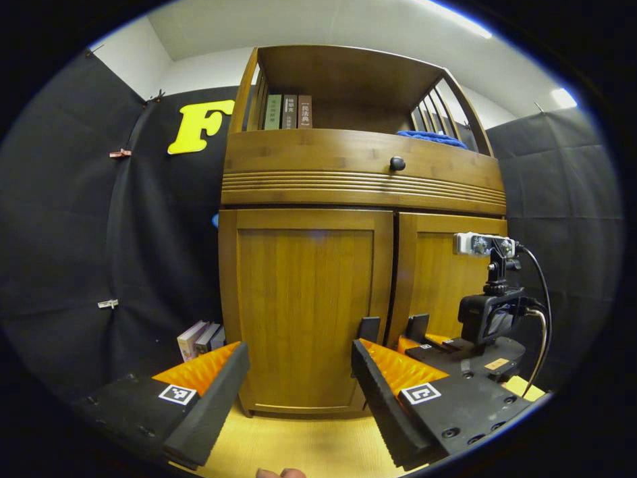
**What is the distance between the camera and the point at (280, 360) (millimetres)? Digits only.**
338

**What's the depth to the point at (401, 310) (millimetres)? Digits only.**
338

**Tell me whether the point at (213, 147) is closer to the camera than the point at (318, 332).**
Nope

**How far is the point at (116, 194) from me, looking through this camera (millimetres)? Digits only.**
595

